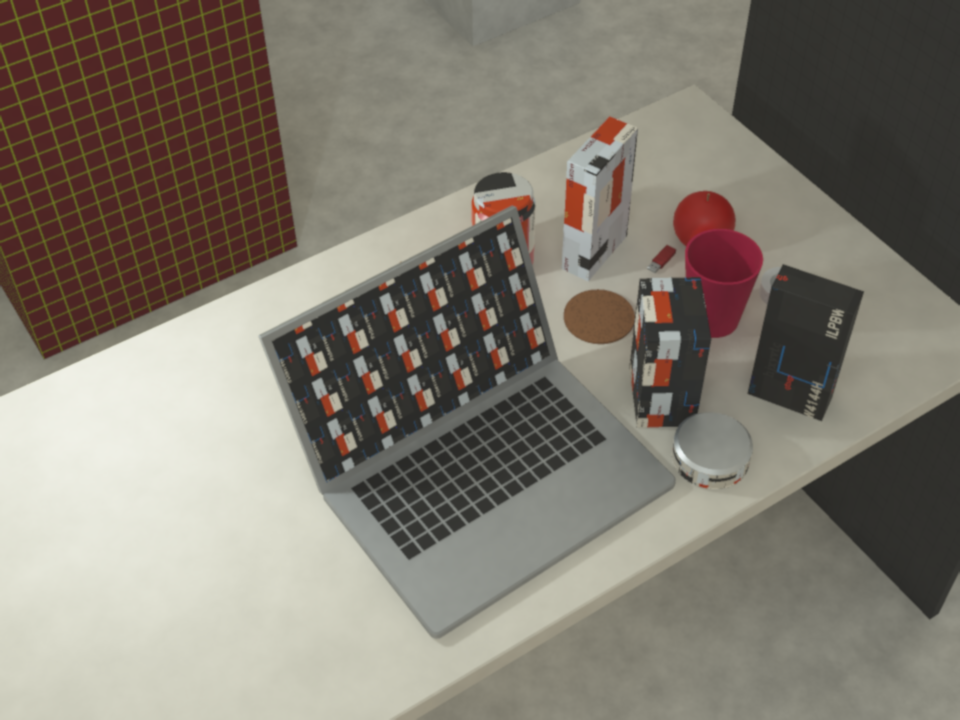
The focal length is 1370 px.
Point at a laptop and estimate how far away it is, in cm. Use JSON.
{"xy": [456, 425], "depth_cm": 152.4}
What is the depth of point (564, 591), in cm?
140.1
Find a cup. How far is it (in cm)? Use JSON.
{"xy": [726, 266], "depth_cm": 161.8}
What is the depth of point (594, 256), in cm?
165.9
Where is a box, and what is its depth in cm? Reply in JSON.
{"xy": [669, 350], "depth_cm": 143.3}
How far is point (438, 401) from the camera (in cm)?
151.3
